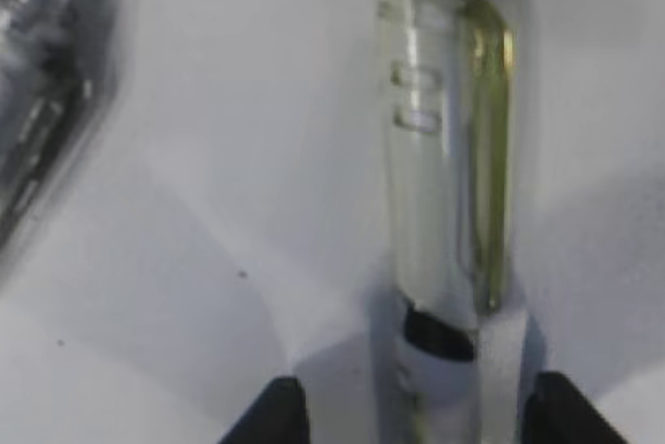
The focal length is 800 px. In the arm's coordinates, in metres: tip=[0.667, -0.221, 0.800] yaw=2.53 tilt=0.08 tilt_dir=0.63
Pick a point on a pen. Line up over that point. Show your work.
Pen: pixel (446, 54)
Spot straight below the gripper: (411, 398)
Offset right in the picture ≈ 0.004 m
Offset up in the picture ≈ 0.054 m
Picture right, in the arm's axes = (cos(yaw), sin(yaw)) = (cos(2.53), sin(2.53)) = (-0.819, 0.574)
Picture up, in the arm's axes = (-sin(yaw), cos(yaw)) = (-0.574, -0.819)
Move = offset right · picture right + offset up · picture up = 0.004 · (-0.819, 0.574) + 0.054 · (-0.574, -0.819) = (-0.034, -0.042) m
Target = tip + move = (0.667, -0.221) + (-0.034, -0.042) = (0.633, -0.263) m
Length of the move = √((-0.034)² + (-0.042)²) = 0.054 m
Lined up already (within 0.02 m)? 0.054 ≥ 0.02, so no
